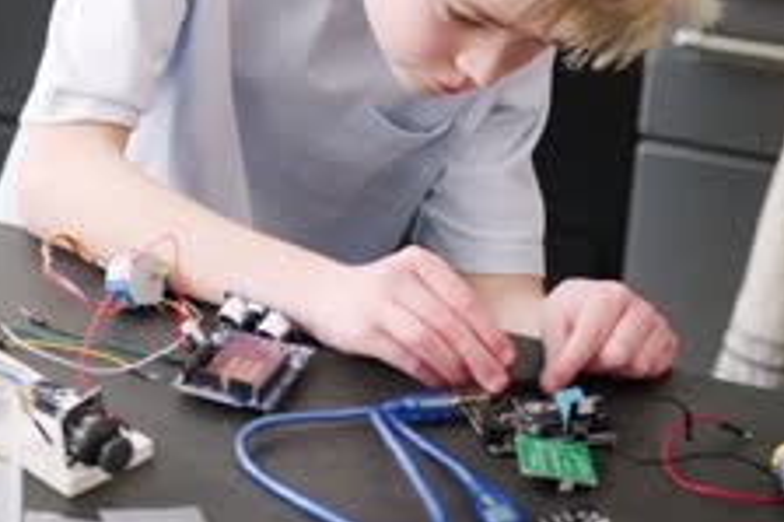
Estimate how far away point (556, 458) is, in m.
1.208
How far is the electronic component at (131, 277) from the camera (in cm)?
135.0
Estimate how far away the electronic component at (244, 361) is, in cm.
128.2
